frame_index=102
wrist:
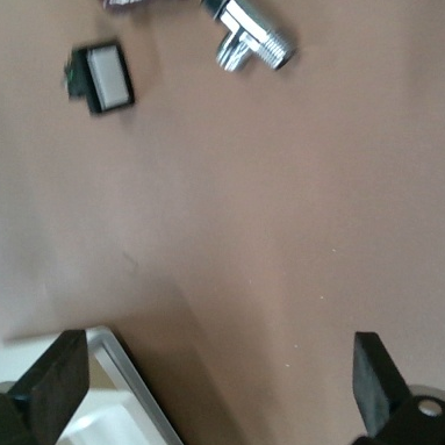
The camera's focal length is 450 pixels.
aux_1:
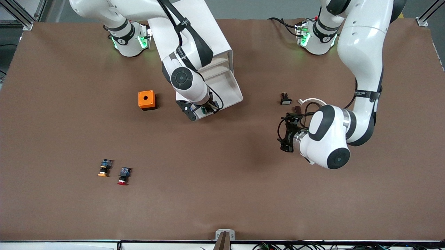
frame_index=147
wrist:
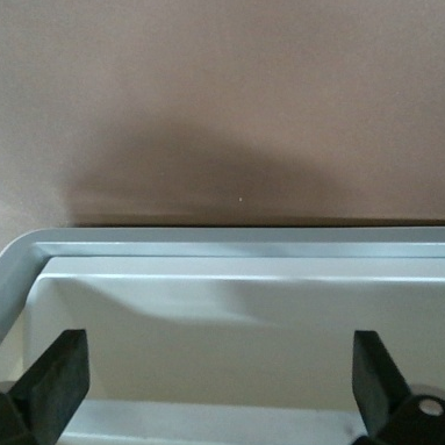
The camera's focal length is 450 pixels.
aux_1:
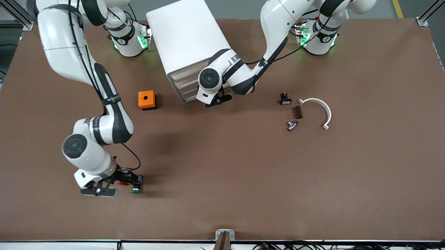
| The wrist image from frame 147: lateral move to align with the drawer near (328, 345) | 4.6 cm to the right. |
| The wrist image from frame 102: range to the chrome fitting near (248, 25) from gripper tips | 17.2 cm. |
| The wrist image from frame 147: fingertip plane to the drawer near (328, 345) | 3.9 cm. |
